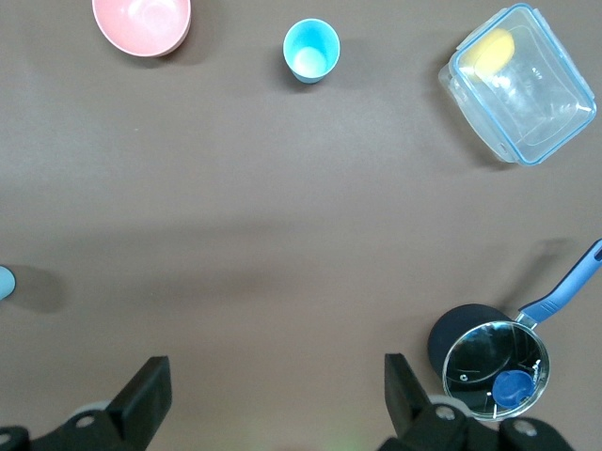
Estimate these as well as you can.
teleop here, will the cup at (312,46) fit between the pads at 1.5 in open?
no

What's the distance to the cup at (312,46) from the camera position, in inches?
21.9 in

